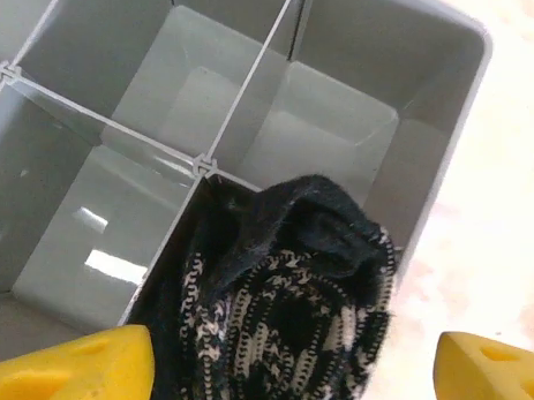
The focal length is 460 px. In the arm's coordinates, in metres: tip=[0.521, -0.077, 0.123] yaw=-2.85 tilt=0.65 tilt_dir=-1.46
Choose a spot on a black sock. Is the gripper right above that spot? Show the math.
Black sock: pixel (277, 333)
Spot straight below the gripper: (282, 337)
Error right in the image ≈ -0.001 m
Error up in the image ≈ 0.000 m
Image right, in the arm's axes = (cos(yaw), sin(yaw)) = (cos(-2.85), sin(-2.85)) = (-0.958, -0.287)
Image up, in the arm's axes = (-sin(yaw), cos(yaw)) = (0.287, -0.958)
Move = error right × image right + error up × image up = -0.001 × (-0.958, -0.287) + 0.000 × (0.287, -0.958) = (0.001, 0.000) m
Target = tip + move = (0.521, -0.077) + (0.001, 0.000) = (0.522, -0.077) m
Distance to move = √(0.001² + 0.000²) = 0.001 m
Lined up (within 0.02 m)? 0.001 < 0.02, so yes
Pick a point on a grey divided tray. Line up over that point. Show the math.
Grey divided tray: pixel (438, 126)
Spot straight below the gripper: (282, 337)
Error right in the image ≈ 0.054 m
Error up in the image ≈ 0.064 m
Image right, in the arm's axes = (cos(yaw), sin(yaw)) = (cos(-2.85), sin(-2.85)) = (-0.958, -0.287)
Image up, in the arm's axes = (-sin(yaw), cos(yaw)) = (0.287, -0.958)
Move = error right × image right + error up × image up = 0.054 × (-0.958, -0.287) + 0.064 × (0.287, -0.958) = (-0.033, -0.077) m
Target = tip + move = (0.521, -0.077) + (-0.033, -0.077) = (0.488, -0.154) m
Distance to move = √((-0.033)² + (-0.077)²) = 0.084 m
Lined up to begin with (within 0.02 m)? 0.084 ≥ 0.02, so no
